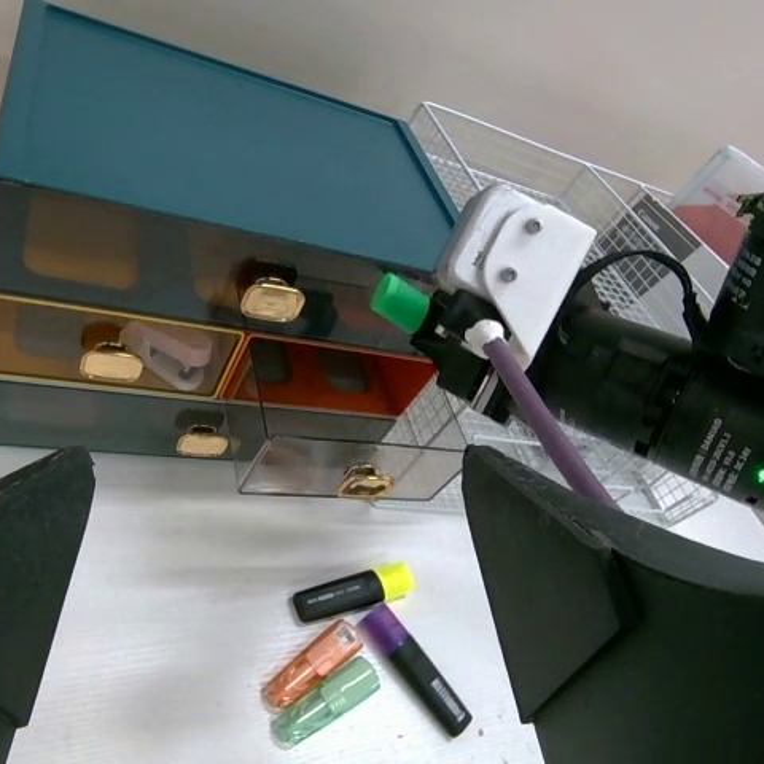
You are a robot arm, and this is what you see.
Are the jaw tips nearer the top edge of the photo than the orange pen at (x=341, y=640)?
yes
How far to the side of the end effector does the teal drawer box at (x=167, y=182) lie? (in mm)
left 68 millimetres
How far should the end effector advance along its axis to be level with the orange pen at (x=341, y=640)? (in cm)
6.3 centimetres
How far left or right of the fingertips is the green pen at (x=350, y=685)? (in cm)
right 4.3 centimetres
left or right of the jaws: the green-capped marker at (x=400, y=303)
right
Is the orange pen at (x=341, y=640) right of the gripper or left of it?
right
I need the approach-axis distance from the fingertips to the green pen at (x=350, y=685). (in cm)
3.2 centimetres
